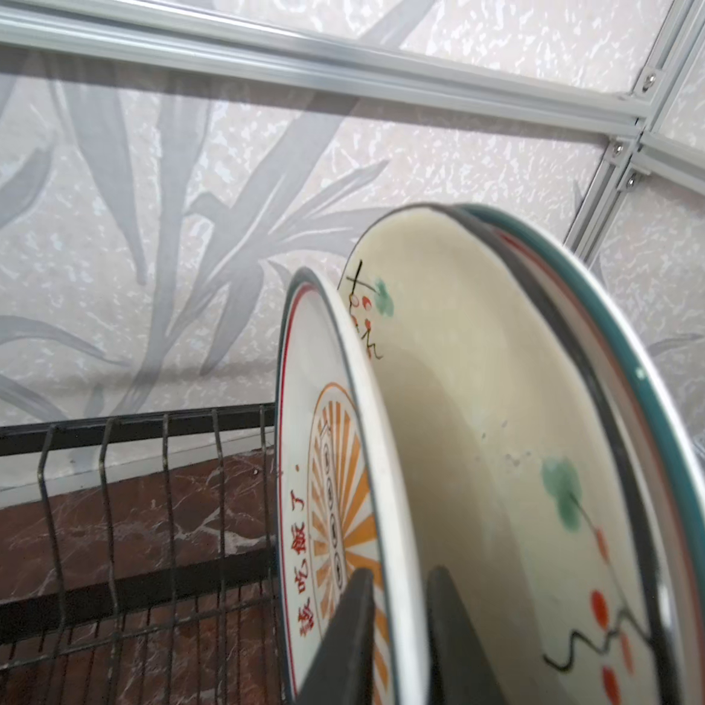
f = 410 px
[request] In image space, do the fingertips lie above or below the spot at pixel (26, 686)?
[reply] The fingertips appear above the spot at pixel (26, 686) in the image.
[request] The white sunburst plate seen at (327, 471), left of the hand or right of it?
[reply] Left, I think.
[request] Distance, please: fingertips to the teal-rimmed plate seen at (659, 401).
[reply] 0.068 metres from the fingertips.
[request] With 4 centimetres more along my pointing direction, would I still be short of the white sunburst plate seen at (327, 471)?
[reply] Yes.
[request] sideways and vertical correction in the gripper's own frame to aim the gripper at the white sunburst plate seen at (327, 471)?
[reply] Shift 0.031 metres left and 0.030 metres down.
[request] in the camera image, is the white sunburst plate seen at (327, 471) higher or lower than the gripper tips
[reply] In the camera image, the white sunburst plate seen at (327, 471) appears higher than the gripper tips.
